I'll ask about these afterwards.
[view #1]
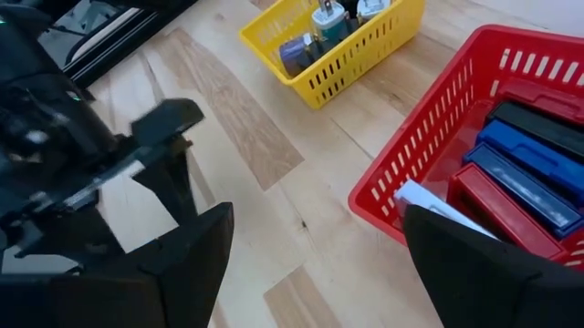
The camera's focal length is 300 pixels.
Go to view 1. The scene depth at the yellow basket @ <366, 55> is 0.262 meters.
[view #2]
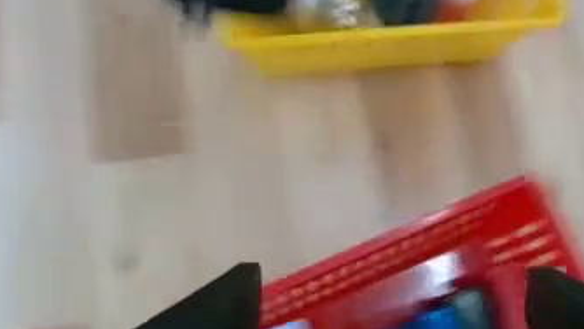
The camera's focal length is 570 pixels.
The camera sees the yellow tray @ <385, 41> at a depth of 0.247 meters.
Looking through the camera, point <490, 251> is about 0.244 meters away.
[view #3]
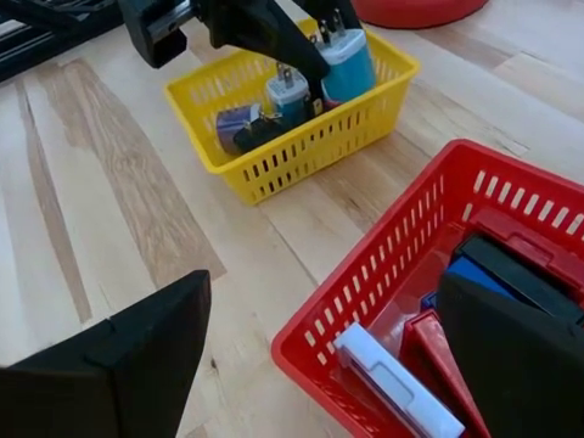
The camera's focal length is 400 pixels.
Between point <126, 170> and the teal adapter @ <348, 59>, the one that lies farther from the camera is point <126, 170>.
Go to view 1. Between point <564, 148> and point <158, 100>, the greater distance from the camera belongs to point <158, 100>.
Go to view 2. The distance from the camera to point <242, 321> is 0.089 meters.
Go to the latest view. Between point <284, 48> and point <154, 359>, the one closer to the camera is point <154, 359>.
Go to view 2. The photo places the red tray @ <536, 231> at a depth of 0.225 meters.
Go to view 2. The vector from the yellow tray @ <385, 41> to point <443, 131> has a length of 0.065 meters.
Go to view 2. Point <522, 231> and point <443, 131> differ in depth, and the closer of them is point <522, 231>.
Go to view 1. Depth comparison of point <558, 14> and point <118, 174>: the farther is point <558, 14>.
